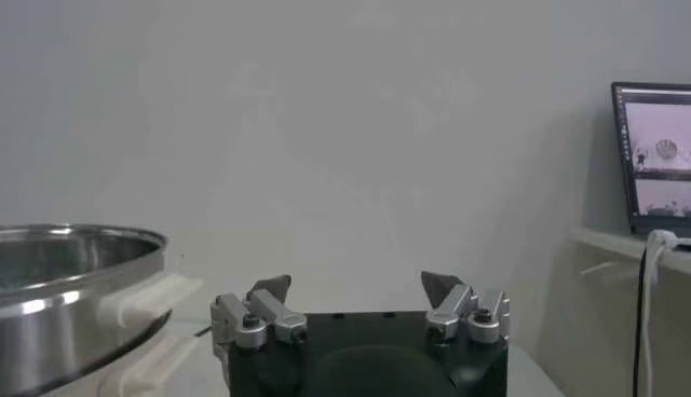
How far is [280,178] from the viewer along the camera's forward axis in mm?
624

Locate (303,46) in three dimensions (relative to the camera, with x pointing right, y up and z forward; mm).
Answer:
(-75, 268, 602)

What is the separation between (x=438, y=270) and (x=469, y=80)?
33.4 cm

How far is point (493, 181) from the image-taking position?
0.622 meters

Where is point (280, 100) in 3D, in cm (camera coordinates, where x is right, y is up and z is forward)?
(-11.6, 17.8, 60.8)

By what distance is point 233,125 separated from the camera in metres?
0.616

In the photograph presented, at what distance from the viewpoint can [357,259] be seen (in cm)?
64.1

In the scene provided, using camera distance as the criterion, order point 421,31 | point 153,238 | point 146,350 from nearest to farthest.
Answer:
point 146,350
point 153,238
point 421,31

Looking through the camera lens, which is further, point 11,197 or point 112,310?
point 11,197

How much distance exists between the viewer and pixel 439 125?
61.3 centimetres

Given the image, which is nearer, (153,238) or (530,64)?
(153,238)

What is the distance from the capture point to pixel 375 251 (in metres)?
0.638

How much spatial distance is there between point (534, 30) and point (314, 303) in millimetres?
611

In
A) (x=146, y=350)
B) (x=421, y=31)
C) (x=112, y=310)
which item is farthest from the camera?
(x=421, y=31)

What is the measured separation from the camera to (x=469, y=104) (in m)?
0.609

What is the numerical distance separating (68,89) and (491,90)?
0.742 meters

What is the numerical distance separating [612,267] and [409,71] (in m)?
0.446

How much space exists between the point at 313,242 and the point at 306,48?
0.335 m

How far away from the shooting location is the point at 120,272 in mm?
289

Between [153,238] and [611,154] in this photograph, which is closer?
[153,238]

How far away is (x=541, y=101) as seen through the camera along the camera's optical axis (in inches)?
23.89

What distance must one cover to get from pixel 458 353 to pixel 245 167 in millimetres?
546

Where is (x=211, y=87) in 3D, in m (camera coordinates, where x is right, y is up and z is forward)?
(-0.236, 0.202, 0.611)
